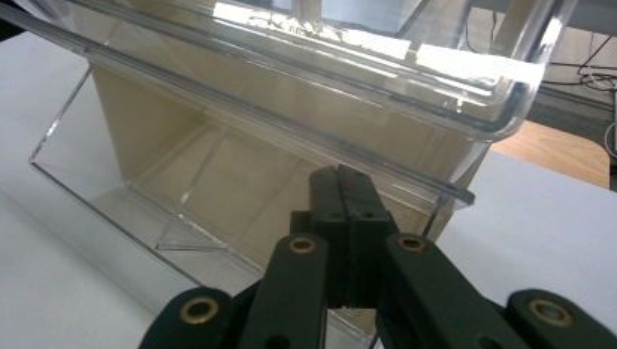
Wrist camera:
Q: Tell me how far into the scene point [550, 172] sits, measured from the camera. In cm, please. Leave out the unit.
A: 32.1
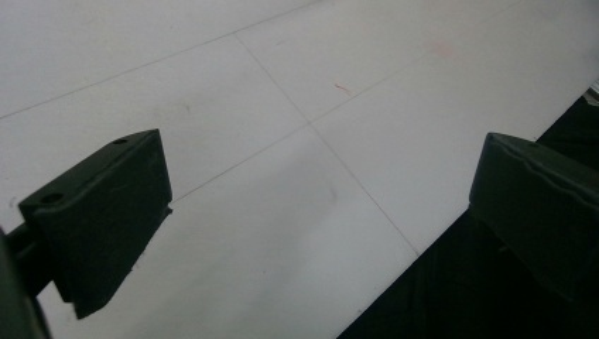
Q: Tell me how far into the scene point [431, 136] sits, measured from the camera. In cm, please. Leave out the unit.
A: 22.3
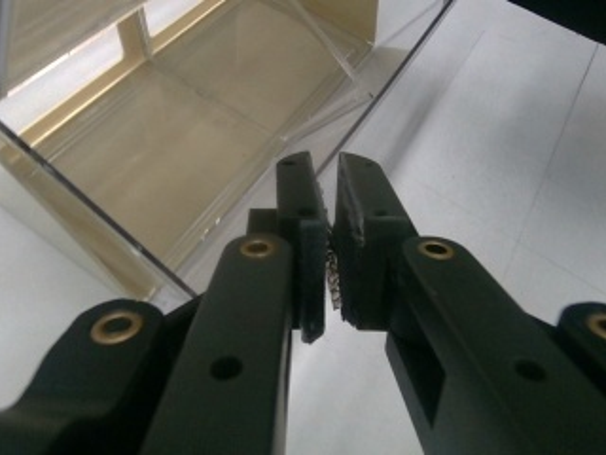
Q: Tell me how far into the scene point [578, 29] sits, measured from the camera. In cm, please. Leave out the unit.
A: 38.6
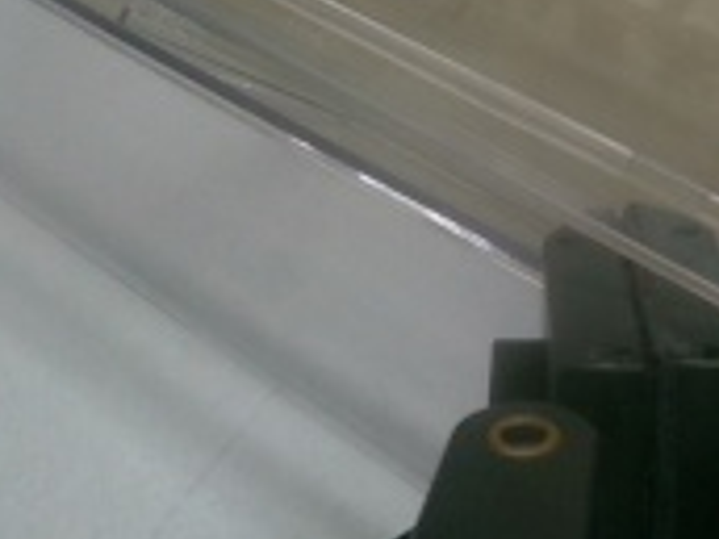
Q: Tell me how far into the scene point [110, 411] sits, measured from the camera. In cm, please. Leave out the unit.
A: 21.7
